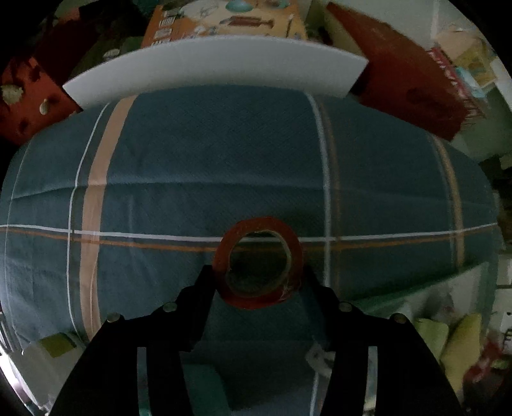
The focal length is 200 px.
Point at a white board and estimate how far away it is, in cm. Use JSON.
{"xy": [315, 68], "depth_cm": 17.0}
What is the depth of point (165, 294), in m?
0.13
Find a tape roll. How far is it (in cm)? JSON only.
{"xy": [278, 291], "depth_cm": 11.0}
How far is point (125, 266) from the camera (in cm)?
12.9
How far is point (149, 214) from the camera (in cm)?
13.6
